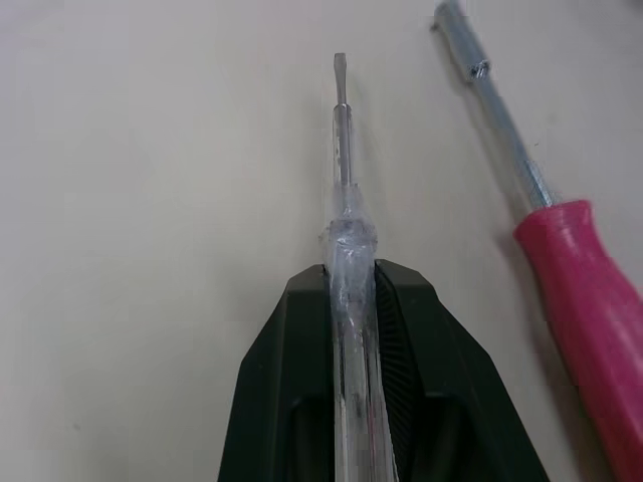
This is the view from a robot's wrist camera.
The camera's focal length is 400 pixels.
Distance from camera to the surface at <469, 274>: does it exceed 6.2 cm? (yes/no)
Yes
Distance from camera to the surface at <317, 327>: does it exceed 20 cm? (yes/no)
No
Distance from camera to the surface at <402, 239>: does it exceed 20 cm? (yes/no)
No
Distance from camera to the surface at <416, 300>: does it exceed 10 cm? (yes/no)
No
Distance from camera to the surface at <537, 342>: does it exceed 7 cm? (yes/no)
Yes
Distance from camera to the surface at <435, 34>: does it exceed 20 cm? (yes/no)
No
